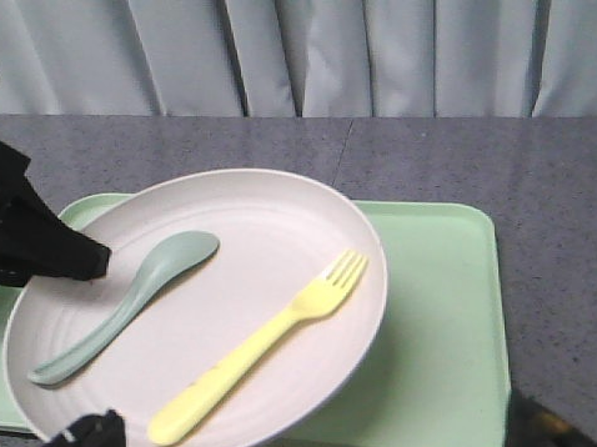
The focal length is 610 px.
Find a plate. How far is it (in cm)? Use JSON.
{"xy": [281, 225], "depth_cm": 41.2}
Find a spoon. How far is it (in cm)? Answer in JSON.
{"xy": [186, 249], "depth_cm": 40.7}
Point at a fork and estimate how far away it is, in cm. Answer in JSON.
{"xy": [329, 290], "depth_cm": 36.3}
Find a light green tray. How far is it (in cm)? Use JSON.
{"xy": [420, 411], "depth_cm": 36.2}
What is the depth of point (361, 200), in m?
0.562
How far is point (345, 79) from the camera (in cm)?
68.5
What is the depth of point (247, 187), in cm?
42.2
